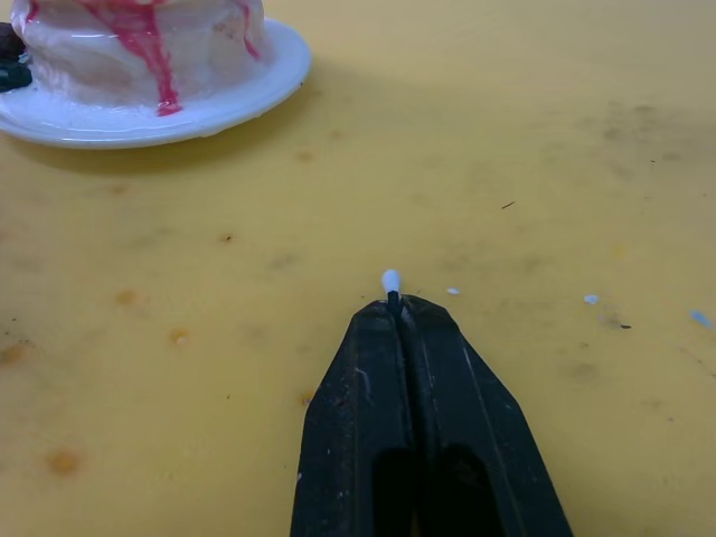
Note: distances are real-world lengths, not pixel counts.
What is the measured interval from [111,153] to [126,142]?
0.018 metres

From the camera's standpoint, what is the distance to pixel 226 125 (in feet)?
0.478

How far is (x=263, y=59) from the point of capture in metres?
0.162

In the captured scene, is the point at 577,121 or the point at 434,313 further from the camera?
the point at 577,121

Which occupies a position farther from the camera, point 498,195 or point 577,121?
point 577,121

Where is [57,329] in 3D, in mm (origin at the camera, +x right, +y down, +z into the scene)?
(-71, 15, 102)

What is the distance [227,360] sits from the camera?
0.320ft

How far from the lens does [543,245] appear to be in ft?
0.414

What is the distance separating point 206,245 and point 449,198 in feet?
0.245

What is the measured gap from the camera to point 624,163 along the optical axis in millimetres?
157

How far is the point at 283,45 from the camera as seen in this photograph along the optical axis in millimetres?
181

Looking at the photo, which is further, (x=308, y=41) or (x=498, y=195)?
(x=308, y=41)

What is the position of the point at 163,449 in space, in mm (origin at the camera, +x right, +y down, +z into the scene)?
(-38, 36, 84)

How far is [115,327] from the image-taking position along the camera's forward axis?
102mm

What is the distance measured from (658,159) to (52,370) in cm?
20.0

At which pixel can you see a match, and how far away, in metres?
[391,282], 0.114 metres

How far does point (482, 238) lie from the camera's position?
127mm
